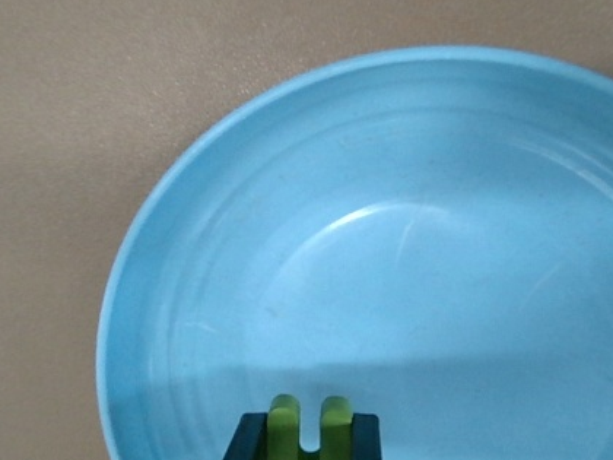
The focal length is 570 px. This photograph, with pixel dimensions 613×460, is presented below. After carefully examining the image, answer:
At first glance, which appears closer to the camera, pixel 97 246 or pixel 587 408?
pixel 587 408

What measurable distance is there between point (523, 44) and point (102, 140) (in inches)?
5.15

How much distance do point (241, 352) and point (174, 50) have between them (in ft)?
0.317

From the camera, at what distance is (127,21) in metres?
0.177

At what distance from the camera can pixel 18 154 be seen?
0.192 metres

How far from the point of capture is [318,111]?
155 mm

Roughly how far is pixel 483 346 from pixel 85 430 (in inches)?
5.72

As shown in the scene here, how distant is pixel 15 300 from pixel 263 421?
0.106 metres

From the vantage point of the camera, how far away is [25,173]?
19.3 cm

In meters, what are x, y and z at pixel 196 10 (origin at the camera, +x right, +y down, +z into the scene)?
(-0.032, -0.065, 0.172)

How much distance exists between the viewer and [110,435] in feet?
0.567

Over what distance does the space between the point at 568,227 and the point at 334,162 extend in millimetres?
70

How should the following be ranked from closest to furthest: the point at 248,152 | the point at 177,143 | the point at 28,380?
the point at 248,152 → the point at 177,143 → the point at 28,380

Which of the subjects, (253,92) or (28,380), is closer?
(253,92)

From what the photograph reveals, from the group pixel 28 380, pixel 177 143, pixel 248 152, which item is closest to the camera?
pixel 248 152

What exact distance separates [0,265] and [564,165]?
0.186 metres

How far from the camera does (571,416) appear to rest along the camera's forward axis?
0.168 metres

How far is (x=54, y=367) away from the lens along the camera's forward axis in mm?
205

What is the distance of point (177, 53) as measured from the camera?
176 millimetres

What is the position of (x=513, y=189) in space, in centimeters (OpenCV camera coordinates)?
(5.9, -1.2, 15.9)

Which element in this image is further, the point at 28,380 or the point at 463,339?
the point at 28,380

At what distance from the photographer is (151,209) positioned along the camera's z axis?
6.18 inches

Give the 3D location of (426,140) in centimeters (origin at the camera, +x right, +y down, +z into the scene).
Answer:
(3.4, -2.5, 15.9)
